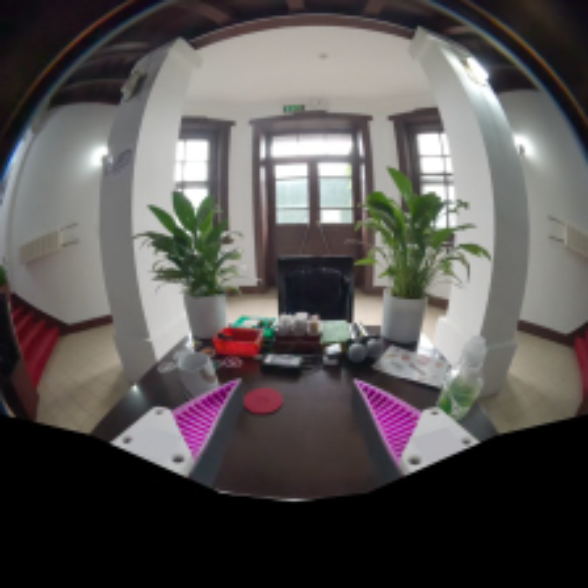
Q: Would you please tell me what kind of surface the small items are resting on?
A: They are resting on a dark table with a smooth top.
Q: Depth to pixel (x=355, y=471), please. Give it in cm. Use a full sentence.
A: In this image, the depth of pixel (x=355, y=471) is roughly 28.3 cm.
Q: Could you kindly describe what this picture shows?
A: A wide fisheye view shows two gripper fingers with magenta ribbed pads in a white-walled room, reaching over a dark table with assorted items, with leafy plants, a chair and a windowed door beyond.
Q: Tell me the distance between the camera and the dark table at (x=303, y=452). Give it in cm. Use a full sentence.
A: The z-distance from the camera to the dark table at (x=303, y=452) is 33.6 cm.
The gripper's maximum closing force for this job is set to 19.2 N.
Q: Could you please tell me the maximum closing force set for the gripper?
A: The maximum closing force is set to 19.2 N.
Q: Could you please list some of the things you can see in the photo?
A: I can see two potted plants, a black chair, a red tray, a red round mat, a mug and a clear bottle.
